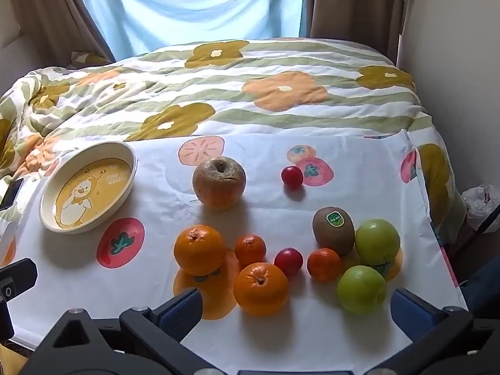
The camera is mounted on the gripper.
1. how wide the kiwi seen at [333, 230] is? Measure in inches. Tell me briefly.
The kiwi seen at [333, 230] measures 1.9 inches across.
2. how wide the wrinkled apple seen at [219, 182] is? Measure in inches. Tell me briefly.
The wrinkled apple seen at [219, 182] measures 2.8 inches across.
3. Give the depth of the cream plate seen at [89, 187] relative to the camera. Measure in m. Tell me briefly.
The z-distance from the camera to the cream plate seen at [89, 187] is 0.415 meters.
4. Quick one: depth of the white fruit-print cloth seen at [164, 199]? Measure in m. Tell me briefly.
The white fruit-print cloth seen at [164, 199] lies at roughly 0.409 meters from the camera.
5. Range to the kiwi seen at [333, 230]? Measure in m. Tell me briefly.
The distance from the camera to the kiwi seen at [333, 230] is 0.342 meters.
